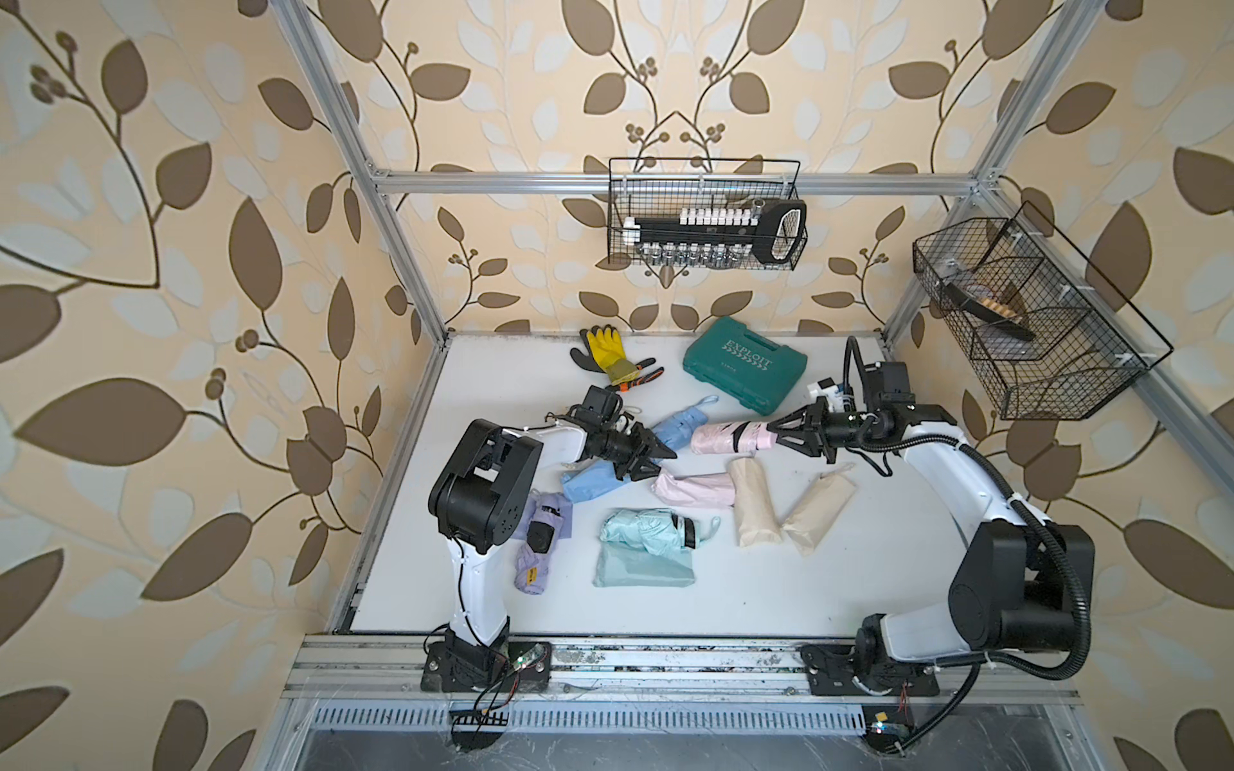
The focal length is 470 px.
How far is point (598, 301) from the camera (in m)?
1.18
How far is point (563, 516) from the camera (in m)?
0.91
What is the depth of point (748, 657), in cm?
76.7
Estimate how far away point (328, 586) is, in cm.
84.9
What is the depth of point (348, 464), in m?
0.90
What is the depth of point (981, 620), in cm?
45.0
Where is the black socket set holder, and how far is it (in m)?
(770, 230), 0.853 m
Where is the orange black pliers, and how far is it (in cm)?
(641, 365), 114.7 cm
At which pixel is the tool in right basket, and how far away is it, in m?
(987, 310), 0.755 m
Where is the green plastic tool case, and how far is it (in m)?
(724, 355), 1.125 m
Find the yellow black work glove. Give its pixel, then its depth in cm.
(603, 351), 115.9 cm
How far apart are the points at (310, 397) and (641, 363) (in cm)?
66.7
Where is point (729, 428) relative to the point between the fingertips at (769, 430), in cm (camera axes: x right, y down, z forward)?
-6.2, -0.1, 3.8
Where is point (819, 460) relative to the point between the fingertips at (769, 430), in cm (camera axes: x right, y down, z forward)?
6.8, 4.4, -4.9
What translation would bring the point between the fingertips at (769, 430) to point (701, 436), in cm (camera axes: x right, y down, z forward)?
-11.2, 1.6, 5.4
